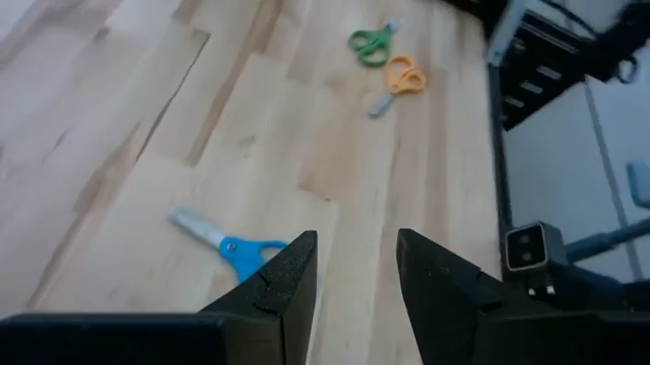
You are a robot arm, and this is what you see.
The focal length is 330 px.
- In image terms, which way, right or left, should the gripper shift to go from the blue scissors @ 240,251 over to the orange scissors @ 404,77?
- right
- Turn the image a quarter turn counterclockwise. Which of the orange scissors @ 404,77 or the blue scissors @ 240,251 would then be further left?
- the orange scissors
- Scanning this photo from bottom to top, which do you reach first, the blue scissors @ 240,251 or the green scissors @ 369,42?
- the blue scissors
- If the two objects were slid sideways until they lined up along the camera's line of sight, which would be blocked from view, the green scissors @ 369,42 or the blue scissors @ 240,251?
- the green scissors
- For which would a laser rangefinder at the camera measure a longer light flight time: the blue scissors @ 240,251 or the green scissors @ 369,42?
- the green scissors
